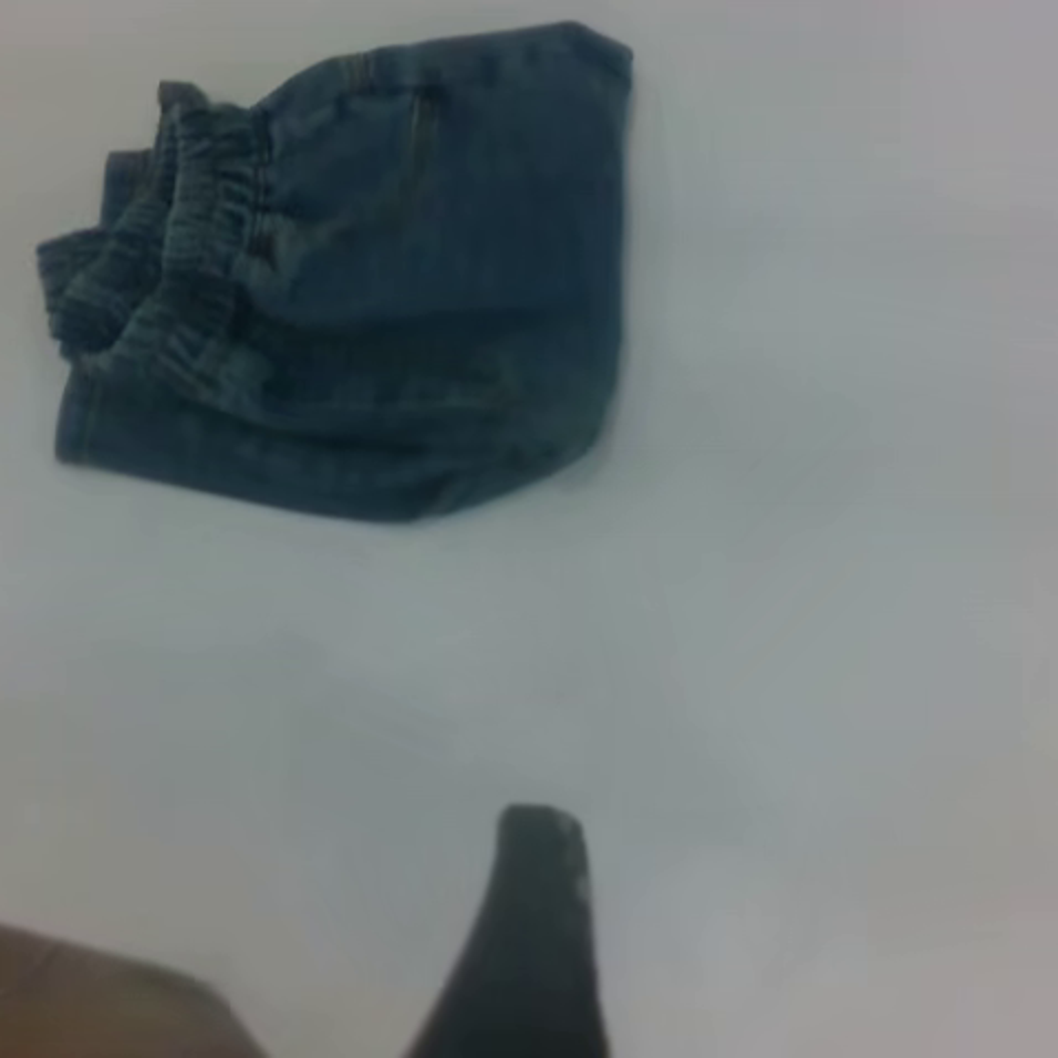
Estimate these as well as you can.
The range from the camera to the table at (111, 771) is 601 mm.
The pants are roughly 281 mm across.
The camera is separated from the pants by 610 mm.
